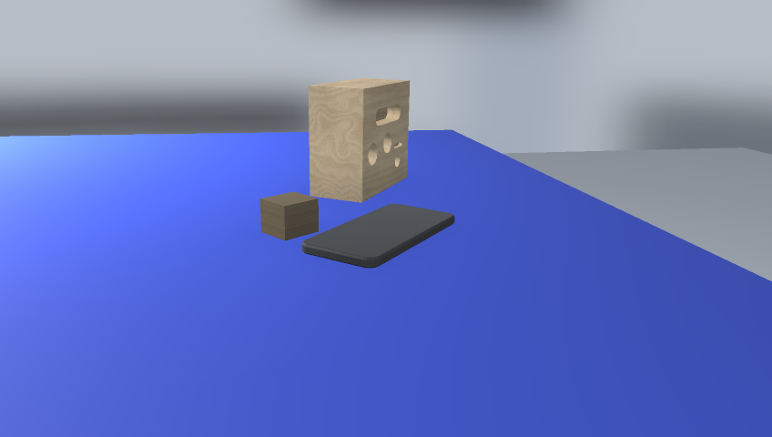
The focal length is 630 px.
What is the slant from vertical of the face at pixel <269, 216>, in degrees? 0 degrees
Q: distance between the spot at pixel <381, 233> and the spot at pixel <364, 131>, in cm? 14 centimeters
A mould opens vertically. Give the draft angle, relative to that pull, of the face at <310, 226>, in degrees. 0 degrees
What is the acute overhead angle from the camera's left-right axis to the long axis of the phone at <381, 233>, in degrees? 59 degrees
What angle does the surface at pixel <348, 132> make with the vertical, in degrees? 0 degrees
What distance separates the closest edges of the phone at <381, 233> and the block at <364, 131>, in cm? 4 centimeters
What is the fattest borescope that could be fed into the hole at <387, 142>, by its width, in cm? 2 centimeters
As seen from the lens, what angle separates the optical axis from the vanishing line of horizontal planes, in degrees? 17 degrees
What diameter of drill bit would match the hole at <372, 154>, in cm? 2 centimeters
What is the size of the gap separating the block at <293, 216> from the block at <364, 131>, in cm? 9 centimeters
